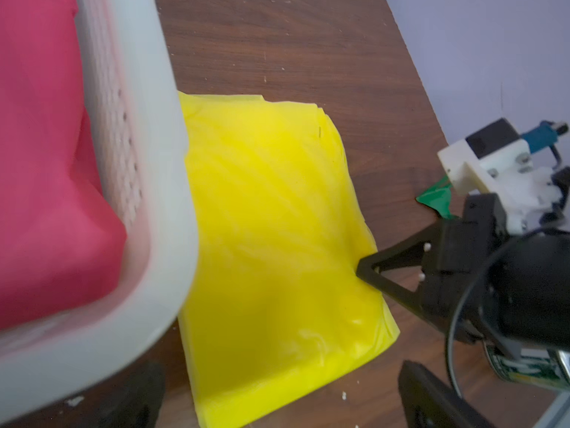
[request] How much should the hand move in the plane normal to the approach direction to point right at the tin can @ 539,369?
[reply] Right by 9.3in, down by 4.9in.
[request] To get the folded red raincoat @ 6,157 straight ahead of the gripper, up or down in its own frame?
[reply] Up.
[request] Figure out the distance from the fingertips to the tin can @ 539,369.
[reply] Roughly 11.0in.
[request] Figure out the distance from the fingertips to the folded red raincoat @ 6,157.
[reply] Roughly 4.8in.
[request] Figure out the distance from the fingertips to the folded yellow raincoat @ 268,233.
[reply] Roughly 4.2in.
